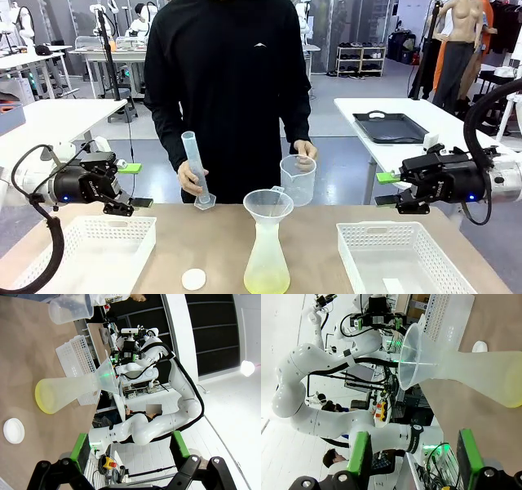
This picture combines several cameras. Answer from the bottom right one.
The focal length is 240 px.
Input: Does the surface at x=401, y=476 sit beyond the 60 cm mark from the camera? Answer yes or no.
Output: Yes
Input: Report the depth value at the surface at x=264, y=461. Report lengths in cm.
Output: 276.8 cm
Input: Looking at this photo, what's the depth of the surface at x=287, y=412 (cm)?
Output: 77.4 cm
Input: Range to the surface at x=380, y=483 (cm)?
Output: 275.9 cm
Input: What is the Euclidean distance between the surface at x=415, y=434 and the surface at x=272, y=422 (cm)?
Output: 327.5 cm
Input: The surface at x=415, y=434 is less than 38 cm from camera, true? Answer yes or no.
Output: No
